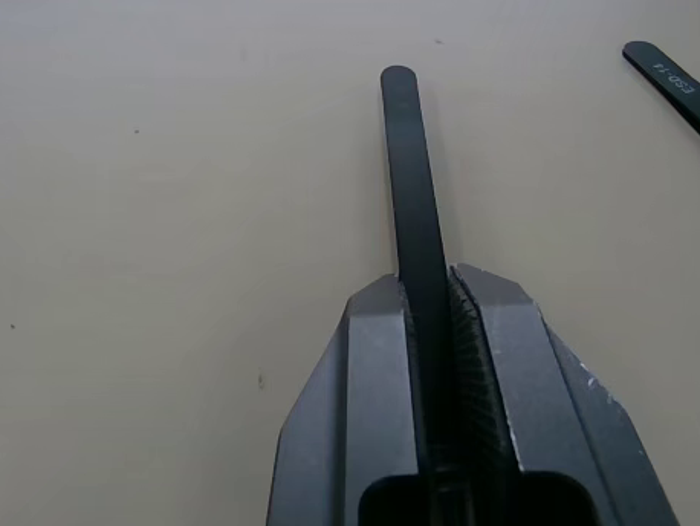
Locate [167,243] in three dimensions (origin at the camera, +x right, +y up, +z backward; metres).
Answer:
(-0.035, 0.004, -0.116)

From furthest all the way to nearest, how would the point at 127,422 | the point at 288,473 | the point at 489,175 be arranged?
the point at 489,175
the point at 127,422
the point at 288,473

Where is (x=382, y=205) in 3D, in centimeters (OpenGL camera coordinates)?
(0.7, 1.1, -12.0)

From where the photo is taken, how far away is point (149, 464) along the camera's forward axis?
9.1 cm

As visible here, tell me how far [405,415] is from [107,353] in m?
0.059

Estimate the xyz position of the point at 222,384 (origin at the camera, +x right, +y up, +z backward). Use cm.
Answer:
(-2.0, -1.9, -9.8)

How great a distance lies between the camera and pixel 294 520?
6.0cm

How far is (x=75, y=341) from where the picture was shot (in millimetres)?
104

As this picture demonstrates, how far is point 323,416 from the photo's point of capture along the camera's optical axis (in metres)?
0.069

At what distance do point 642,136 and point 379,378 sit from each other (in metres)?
0.095

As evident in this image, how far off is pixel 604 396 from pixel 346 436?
0.097ft

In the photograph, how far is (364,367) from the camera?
0.234ft

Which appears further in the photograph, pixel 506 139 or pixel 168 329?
pixel 506 139

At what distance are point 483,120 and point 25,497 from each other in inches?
4.37

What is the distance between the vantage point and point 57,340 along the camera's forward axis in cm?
10.4

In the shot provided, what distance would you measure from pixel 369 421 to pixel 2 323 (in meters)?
0.076

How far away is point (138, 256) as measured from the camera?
11.5cm

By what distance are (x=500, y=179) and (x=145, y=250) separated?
0.072 m

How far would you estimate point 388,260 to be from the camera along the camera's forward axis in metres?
0.111

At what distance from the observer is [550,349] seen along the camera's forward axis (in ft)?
0.236

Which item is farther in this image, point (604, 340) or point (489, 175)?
point (489, 175)

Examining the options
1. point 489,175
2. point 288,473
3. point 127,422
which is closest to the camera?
point 288,473

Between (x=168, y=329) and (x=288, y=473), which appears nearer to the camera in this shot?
(x=288, y=473)
